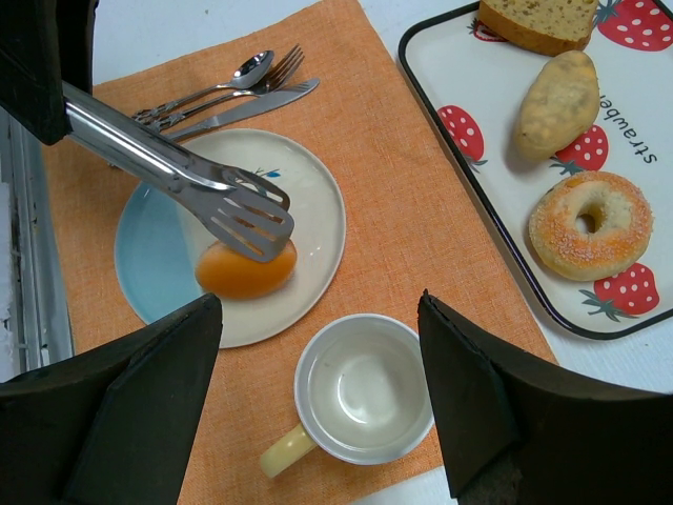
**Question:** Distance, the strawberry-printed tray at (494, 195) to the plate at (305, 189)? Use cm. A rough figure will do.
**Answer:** 17 centimetres

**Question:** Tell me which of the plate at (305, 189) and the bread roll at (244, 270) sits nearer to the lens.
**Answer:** The bread roll

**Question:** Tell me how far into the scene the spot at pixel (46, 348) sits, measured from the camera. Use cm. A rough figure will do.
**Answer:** 36 centimetres

